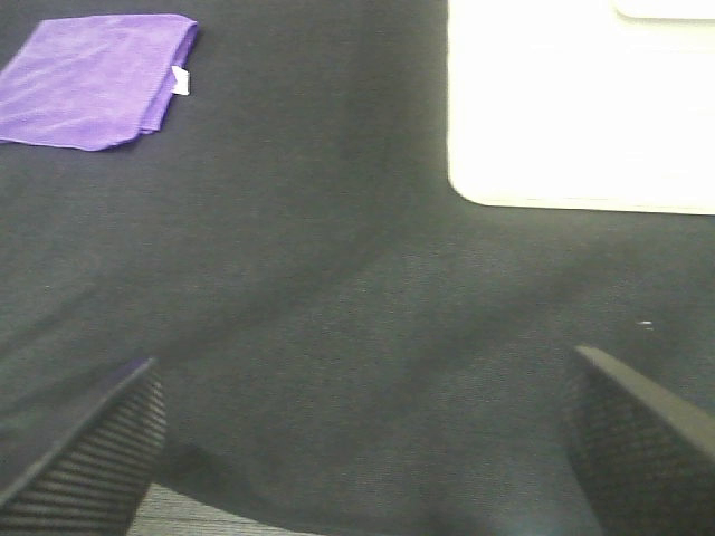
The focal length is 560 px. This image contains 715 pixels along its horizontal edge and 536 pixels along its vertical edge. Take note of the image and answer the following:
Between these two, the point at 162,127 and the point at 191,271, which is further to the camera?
the point at 162,127

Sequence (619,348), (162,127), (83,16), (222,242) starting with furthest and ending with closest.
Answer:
(83,16)
(162,127)
(222,242)
(619,348)

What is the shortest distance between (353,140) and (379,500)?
27.5cm

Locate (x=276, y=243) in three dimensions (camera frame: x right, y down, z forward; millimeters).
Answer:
(-60, -4, 412)

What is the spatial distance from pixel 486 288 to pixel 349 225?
0.362 ft

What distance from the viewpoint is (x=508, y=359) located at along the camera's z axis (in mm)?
356

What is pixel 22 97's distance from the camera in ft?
1.671

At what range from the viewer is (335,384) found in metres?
0.353

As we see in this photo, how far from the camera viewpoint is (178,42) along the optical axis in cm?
53.2

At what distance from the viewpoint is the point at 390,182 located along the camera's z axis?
43.7 cm

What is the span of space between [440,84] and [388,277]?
20.0 cm

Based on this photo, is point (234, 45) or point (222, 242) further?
point (234, 45)

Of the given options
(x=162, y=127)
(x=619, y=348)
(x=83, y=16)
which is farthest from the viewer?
(x=83, y=16)

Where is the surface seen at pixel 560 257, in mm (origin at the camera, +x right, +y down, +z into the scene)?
(142, 6, 395)

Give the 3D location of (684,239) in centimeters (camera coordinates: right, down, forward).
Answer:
(23.0, -0.7, 39.8)

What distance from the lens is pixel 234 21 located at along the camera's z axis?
0.553 meters

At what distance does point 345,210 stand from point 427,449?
0.599 ft

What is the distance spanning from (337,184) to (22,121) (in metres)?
0.289

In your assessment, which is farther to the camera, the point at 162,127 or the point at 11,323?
the point at 162,127

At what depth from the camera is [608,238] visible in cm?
40.1

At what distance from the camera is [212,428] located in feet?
1.122

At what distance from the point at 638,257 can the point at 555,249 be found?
5.5cm

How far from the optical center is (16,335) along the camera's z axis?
15.04 inches
